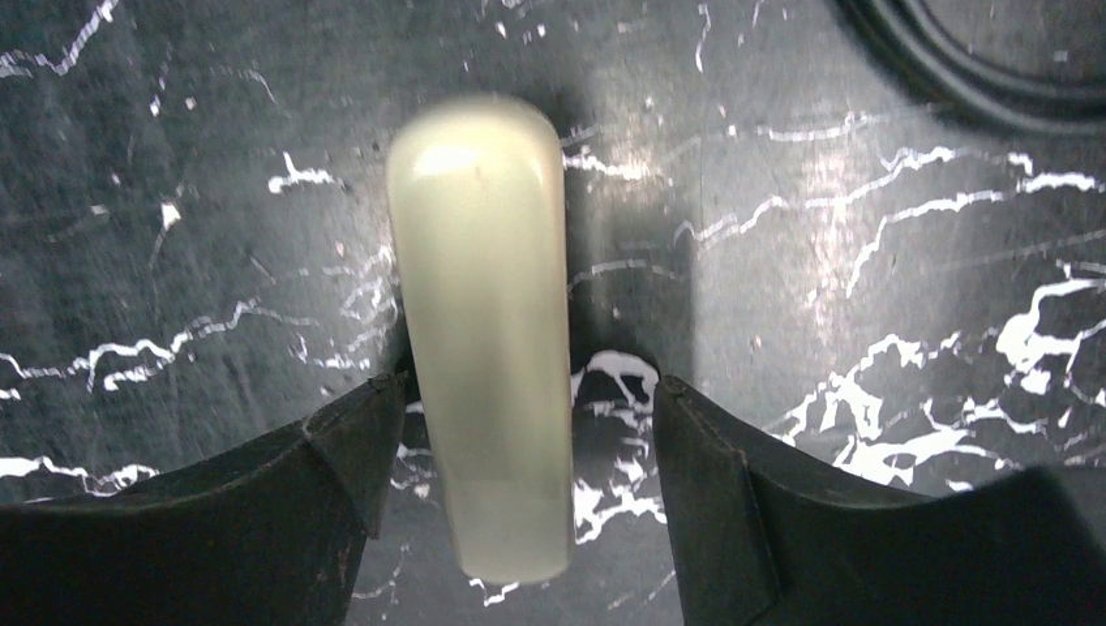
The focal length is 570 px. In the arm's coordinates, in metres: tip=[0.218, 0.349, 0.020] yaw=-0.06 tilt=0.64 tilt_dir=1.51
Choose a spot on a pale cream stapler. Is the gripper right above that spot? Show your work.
Pale cream stapler: at (481, 326)
Going straight down, the gripper lands at: (524, 385)
Error right in the picture ≈ -0.006 m
Error up in the picture ≈ 0.024 m
Picture right, in the arm's axes = (cos(yaw), sin(yaw)) = (cos(-0.06), sin(-0.06)) = (0.998, -0.060)
Picture up, in the arm's axes = (-sin(yaw), cos(yaw)) = (0.060, 0.998)
Move = error right · picture right + error up · picture up = -0.006 · (0.998, -0.060) + 0.024 · (0.060, 0.998) = (-0.005, 0.024) m
New position = tip + move = (0.218, 0.349) + (-0.005, 0.024) = (0.213, 0.373) m
Length of the move = √((-0.005)² + 0.024²) = 0.025 m
Lined up (within 0.02 m)? 0.025 ≥ 0.02, so no
